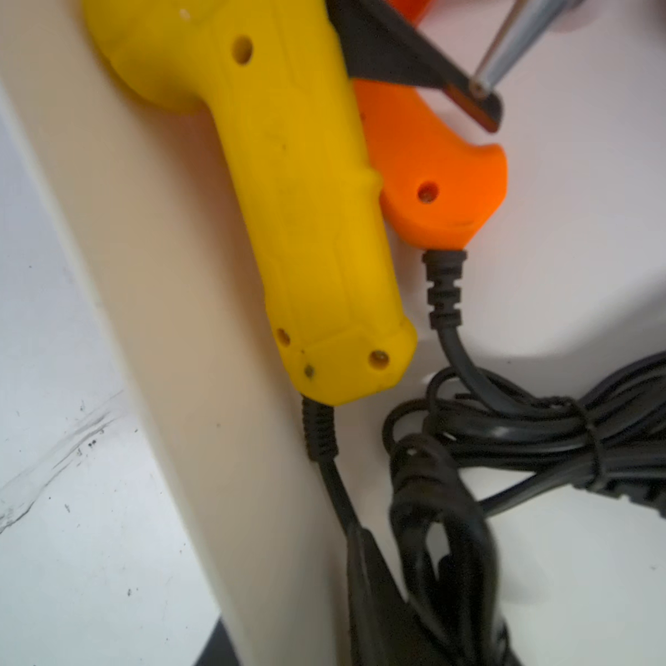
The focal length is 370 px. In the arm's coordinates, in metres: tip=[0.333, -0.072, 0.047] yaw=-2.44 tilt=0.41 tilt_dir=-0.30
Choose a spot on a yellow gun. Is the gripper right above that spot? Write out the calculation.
Yellow gun: at (292, 201)
Where the gripper would land: (325, 474)
Gap right in the picture ≈ 0.001 m
Gap up in the picture ≈ 0.078 m
Picture right, in the arm's axes = (cos(yaw), sin(yaw)) = (cos(-2.44), sin(-2.44)) = (-0.764, -0.645)
Picture up, in the arm's axes = (-sin(yaw), cos(yaw)) = (0.645, -0.764)
Move = gap right · picture right + gap up · picture up = 0.001 · (-0.764, -0.645) + 0.078 · (0.645, -0.764) = (0.050, -0.060) m
Goal = tip + move = (0.333, -0.072) + (0.050, -0.060) = (0.383, -0.132) m
Distance to move = √(0.050² + (-0.060)²) = 0.078 m
Lined up (within 0.02 m)? 0.078 ≥ 0.02, so no
